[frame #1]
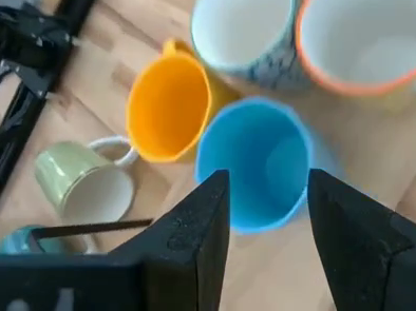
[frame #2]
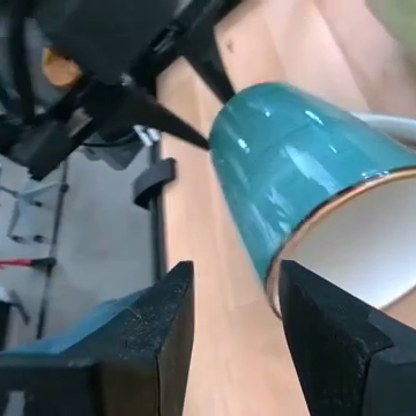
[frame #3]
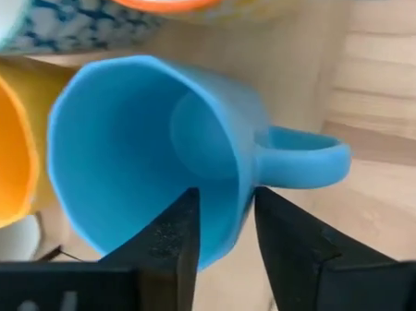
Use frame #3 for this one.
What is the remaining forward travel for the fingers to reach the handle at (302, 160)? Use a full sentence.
The gripper's remaining advance to be level with the handle at (302, 160) is 0.2 inches.
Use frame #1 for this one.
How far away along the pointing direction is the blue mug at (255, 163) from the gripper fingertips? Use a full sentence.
Looking down the gripper's axis, the fingertips are behind the blue mug at (255, 163) by 6.5 inches.
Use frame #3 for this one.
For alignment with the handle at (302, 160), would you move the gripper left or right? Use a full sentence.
The side of the gripper that the handle at (302, 160) is on is the right.
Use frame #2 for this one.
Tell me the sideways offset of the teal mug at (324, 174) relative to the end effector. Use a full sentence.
The TCP must translate sideways to align with the teal mug at (324, 174), by 1.3 inches to the right.
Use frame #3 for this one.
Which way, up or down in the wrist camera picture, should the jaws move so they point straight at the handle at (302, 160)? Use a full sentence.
Per the wrist feed, pointing the jaws at the handle at (302, 160) needs a move up.
